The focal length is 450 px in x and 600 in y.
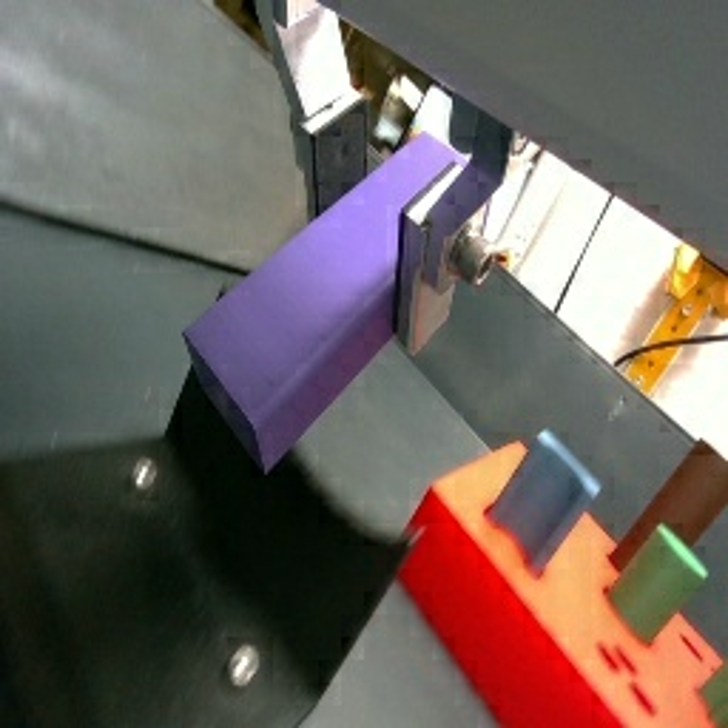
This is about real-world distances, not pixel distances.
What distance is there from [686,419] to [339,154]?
0.570 m

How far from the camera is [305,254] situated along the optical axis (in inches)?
4.85

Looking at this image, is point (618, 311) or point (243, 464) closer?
point (243, 464)

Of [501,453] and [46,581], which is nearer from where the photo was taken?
[46,581]

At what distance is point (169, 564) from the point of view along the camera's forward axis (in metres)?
0.174

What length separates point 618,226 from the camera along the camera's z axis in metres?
0.609

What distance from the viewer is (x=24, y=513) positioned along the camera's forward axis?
15.3cm

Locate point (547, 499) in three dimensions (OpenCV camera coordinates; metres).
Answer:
(0.114, 0.060, 0.262)

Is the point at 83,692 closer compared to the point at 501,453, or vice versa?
the point at 83,692

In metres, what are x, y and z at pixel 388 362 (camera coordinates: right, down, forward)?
(0.040, -0.001, 0.548)

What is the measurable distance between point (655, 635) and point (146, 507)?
0.310 m

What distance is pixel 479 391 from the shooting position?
571mm

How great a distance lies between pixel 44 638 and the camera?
0.432 feet

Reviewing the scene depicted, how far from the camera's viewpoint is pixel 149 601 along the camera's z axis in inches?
6.27

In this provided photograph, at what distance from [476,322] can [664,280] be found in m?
0.244

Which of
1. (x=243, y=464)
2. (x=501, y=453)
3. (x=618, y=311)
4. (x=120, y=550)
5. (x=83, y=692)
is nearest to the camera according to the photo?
(x=83, y=692)

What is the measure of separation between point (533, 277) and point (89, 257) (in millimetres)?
571

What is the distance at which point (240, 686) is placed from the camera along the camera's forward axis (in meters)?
0.158

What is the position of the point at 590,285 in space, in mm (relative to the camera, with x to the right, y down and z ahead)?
(326, -81, 614)

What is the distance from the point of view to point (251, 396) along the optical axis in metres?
0.106

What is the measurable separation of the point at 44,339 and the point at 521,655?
0.276 metres

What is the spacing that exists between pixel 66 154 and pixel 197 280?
114 millimetres

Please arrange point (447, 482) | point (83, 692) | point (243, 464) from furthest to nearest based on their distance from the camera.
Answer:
point (447, 482) > point (243, 464) > point (83, 692)
